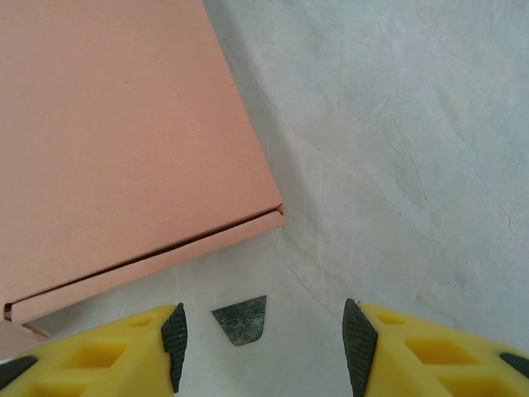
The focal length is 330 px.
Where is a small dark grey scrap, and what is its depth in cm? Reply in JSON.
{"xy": [241, 320], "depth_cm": 16.1}
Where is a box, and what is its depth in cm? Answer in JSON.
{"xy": [135, 173], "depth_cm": 12.5}
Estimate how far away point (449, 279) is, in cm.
19.8
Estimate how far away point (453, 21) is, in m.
0.25
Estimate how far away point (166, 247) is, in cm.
12.1
